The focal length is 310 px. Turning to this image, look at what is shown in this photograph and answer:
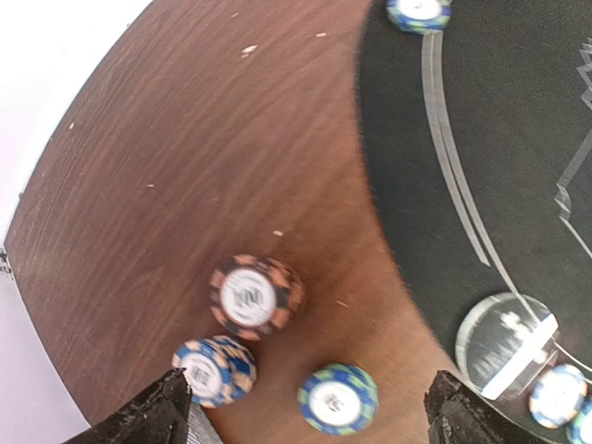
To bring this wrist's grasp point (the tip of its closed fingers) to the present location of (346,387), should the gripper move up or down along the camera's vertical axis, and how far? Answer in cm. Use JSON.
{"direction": "down", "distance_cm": 3.0}

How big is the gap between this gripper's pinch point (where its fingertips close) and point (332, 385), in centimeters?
6.7

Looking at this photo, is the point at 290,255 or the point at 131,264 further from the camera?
the point at 131,264

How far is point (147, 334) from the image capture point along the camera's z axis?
0.671 ft

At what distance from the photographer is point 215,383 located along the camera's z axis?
158 millimetres

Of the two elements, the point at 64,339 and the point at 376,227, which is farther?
the point at 64,339

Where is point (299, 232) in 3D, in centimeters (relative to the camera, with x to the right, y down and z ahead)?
(-0.3, 0.1, 18.3)

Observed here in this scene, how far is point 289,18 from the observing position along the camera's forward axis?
0.202m

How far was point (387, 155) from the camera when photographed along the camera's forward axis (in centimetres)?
17.2

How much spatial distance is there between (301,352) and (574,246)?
180 mm

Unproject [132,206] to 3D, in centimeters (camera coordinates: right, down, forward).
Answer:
(-13.4, -1.9, 21.8)

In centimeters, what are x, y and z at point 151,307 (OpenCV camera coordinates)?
(-11.2, 5.6, 20.5)

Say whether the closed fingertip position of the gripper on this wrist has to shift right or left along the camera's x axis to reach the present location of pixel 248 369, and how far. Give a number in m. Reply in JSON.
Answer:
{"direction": "left", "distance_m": 0.035}

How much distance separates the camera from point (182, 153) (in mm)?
211

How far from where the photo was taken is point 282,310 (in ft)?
0.458

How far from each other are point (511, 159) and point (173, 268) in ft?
0.753

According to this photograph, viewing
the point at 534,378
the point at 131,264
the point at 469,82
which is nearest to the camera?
the point at 534,378

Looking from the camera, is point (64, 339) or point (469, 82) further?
point (64, 339)

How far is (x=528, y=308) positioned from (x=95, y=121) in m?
0.377

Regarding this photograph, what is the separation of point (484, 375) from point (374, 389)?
0.206 ft

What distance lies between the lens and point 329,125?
0.185m

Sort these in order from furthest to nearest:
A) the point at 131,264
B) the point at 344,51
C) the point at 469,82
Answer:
the point at 131,264 → the point at 344,51 → the point at 469,82

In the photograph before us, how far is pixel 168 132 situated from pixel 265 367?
0.183m

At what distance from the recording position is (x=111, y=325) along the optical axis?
215mm

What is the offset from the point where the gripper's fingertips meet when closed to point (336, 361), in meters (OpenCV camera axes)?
(0.018, 0.023, 0.077)

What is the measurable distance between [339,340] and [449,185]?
0.355 ft

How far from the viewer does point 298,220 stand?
18.4cm
